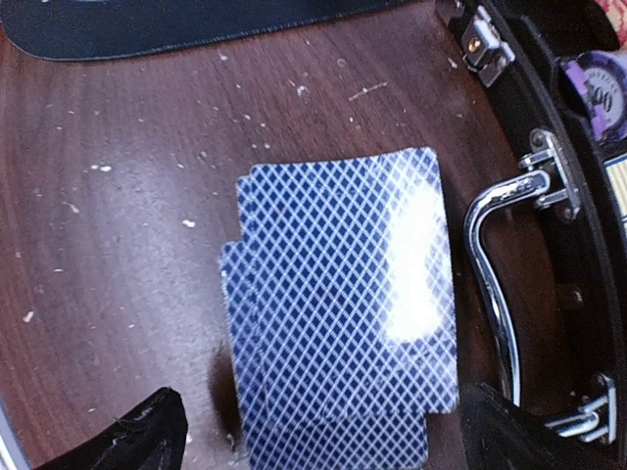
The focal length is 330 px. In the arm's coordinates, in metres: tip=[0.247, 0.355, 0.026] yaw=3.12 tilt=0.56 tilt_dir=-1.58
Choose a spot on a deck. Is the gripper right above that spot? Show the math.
Deck: at (339, 313)
Going straight down, the gripper lands at: (323, 411)
Error right in the picture ≈ 0.005 m
Error up in the picture ≈ 0.030 m
Picture right, in the arm's axes = (cos(yaw), sin(yaw)) = (cos(3.12), sin(3.12)) = (-1.000, 0.022)
Picture up, in the arm's axes = (-sin(yaw), cos(yaw)) = (-0.022, -1.000)
Move = error right · picture right + error up · picture up = 0.005 · (-1.000, 0.022) + 0.030 · (-0.022, -1.000) = (-0.006, -0.030) m
New position = tip + move = (0.247, 0.355) + (-0.006, -0.030) = (0.241, 0.325) m
Length of the move = √((-0.006)² + (-0.030)²) = 0.031 m
Lined up (within 0.02 m)? 0.031 ≥ 0.02, so no
